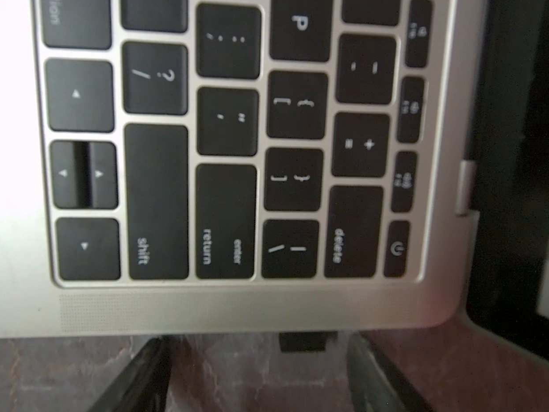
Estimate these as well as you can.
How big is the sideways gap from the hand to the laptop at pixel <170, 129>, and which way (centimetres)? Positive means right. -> -2.3
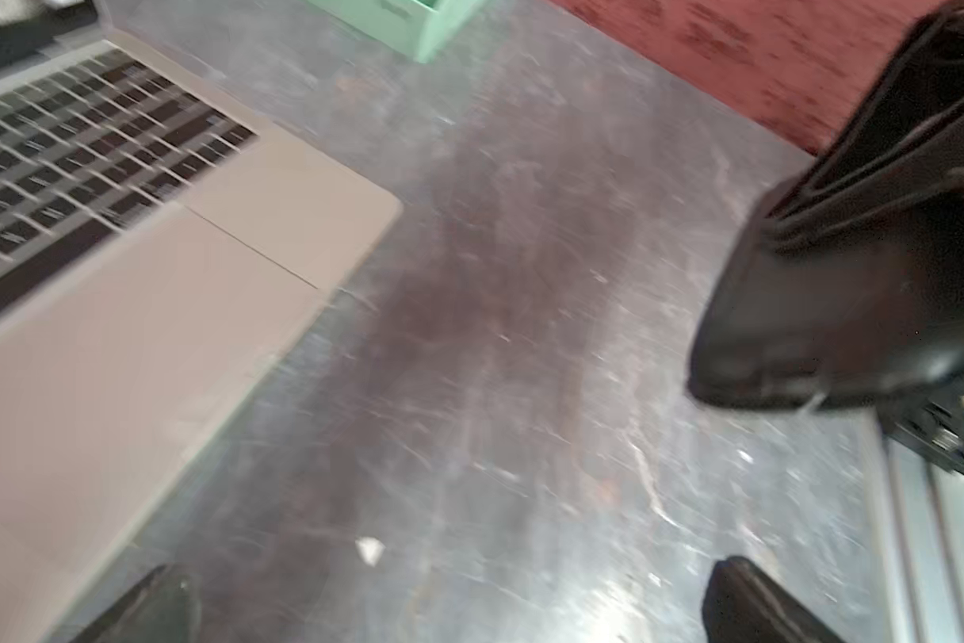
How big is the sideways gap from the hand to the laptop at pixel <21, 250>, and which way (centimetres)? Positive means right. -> -18.3
